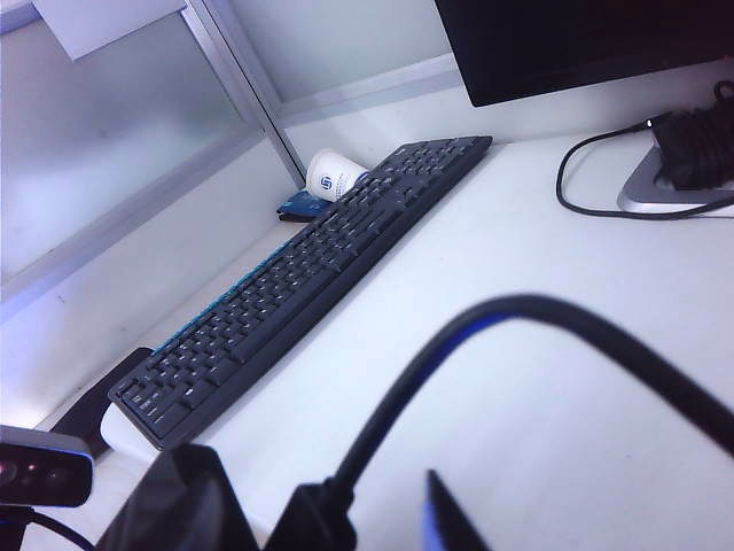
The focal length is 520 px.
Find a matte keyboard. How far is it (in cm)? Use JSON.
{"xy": [311, 277], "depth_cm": 47.5}
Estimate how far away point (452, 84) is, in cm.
59.2
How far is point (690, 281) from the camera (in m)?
0.303
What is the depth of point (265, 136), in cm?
85.2
